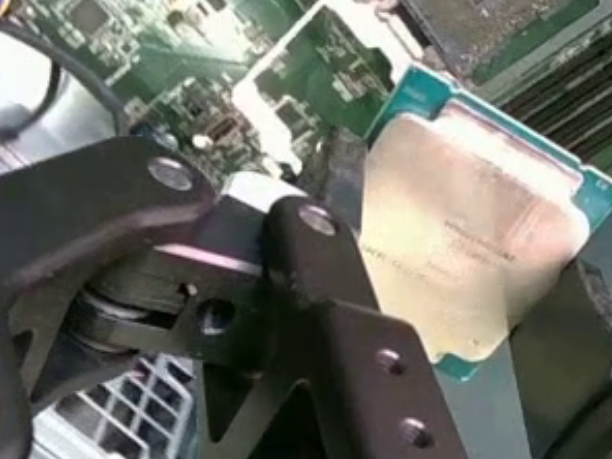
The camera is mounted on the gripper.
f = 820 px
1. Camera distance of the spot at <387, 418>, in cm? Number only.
7.7
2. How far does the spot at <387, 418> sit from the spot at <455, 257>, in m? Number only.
0.077
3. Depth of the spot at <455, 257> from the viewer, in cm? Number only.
15.1
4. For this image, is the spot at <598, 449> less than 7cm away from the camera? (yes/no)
no
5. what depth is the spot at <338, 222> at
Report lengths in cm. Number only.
11.6
